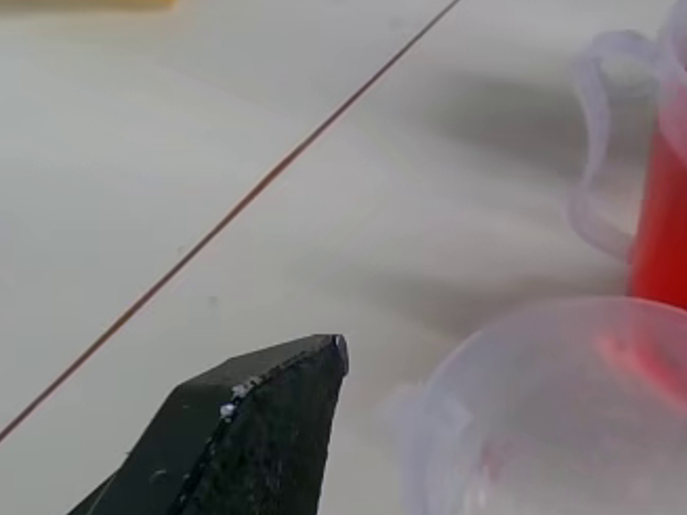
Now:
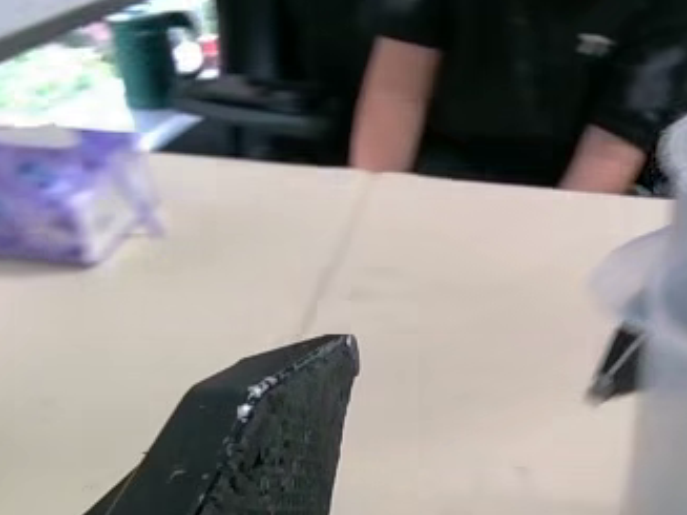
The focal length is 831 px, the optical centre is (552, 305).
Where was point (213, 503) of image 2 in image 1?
on the gripper
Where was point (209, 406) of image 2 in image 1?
on the gripper
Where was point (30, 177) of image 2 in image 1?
out of view
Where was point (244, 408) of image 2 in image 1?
on the gripper
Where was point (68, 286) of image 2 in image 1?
out of view
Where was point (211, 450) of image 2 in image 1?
on the gripper
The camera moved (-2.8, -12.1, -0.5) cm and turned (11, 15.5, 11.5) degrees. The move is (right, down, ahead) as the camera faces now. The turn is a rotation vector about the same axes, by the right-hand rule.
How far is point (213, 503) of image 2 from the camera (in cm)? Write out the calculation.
Same point in image 1: it moves with the camera, so can't triangulate
Depth by eye ~ 6.5 cm
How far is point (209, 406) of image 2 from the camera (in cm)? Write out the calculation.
Same point in image 1: it moves with the camera, so can't triangulate
Depth by eye ~ 7.3 cm
